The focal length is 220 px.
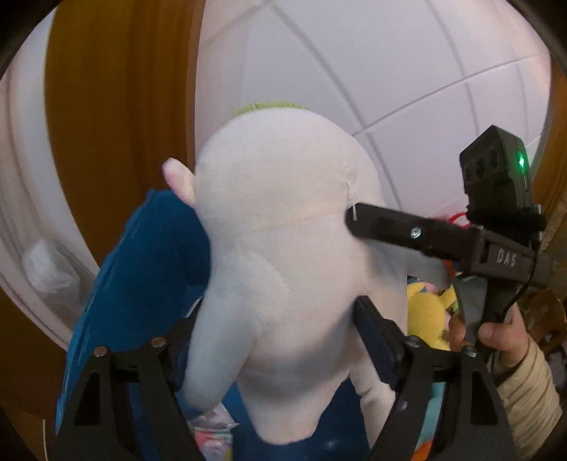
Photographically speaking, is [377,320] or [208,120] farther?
[208,120]

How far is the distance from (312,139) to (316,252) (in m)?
0.062

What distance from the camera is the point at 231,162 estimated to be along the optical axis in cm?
10.4

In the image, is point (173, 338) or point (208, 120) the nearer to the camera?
point (173, 338)

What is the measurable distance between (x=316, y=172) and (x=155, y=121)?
400mm

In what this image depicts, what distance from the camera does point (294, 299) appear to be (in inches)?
3.97

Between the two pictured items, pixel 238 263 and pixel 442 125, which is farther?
pixel 442 125

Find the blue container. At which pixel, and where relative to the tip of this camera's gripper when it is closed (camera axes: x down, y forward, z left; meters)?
(142,301), offset (0.072, 0.180, 0.245)

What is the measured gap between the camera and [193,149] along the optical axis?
425 millimetres

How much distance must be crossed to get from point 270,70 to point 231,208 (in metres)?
0.454

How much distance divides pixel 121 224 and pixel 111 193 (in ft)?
0.322

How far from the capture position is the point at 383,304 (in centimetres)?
12.0

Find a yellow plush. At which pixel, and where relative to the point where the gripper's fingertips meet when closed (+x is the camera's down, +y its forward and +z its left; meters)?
(427, 316), offset (0.144, 0.280, -0.340)

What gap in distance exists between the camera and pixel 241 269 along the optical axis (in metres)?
0.097

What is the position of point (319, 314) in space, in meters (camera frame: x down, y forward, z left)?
(0.037, 0.104, -0.018)

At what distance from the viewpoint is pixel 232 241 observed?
103mm

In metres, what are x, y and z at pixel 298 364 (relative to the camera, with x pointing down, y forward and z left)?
(0.065, 0.101, -0.008)

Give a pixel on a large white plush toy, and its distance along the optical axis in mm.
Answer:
(284, 248), 102 mm

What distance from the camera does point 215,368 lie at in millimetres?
70

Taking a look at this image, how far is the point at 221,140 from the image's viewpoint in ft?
0.355
